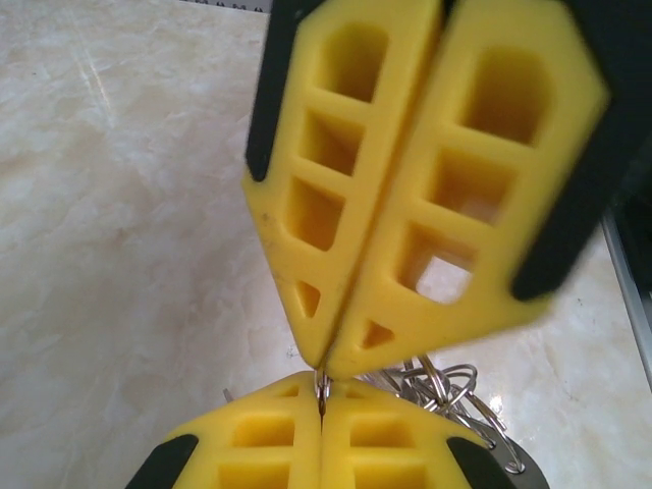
> depth of point (139, 75)
About 416 millimetres
> How far does the camera sit from point (463, 361)?
About 244 millimetres
> Let me know the depth of point (102, 174).
About 325 millimetres
> Ranking point (273, 288) and point (45, 446) by distance from the camera, which comes out farther?
Point (273, 288)
> Distance from point (599, 455) to point (139, 75)?
About 492 millimetres
